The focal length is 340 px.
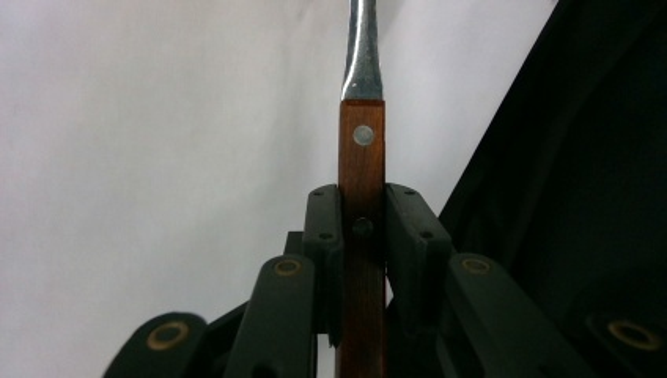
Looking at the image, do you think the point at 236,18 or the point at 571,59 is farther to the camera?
the point at 571,59

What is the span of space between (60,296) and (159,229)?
43mm

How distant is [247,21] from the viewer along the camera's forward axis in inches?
5.18

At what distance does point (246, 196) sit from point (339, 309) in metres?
0.072

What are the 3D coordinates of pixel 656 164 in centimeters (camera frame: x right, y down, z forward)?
(15.9, -1.2, 16.7)

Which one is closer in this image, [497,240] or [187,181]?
[187,181]

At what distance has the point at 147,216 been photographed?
0.128 meters

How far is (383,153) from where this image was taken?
0.090 m

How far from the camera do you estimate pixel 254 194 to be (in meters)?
0.132

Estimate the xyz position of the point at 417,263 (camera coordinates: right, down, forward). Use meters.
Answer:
(0.017, 0.015, 0.070)

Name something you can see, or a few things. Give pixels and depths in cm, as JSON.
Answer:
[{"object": "brown wooden handle", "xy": [362, 205], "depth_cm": 9.1}]

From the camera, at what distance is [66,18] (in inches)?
4.93

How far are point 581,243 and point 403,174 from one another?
119 millimetres

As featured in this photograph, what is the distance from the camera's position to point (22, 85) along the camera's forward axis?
0.124 metres

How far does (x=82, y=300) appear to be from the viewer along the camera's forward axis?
0.414 feet

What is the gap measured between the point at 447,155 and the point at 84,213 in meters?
0.142

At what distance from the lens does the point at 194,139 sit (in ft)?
0.426
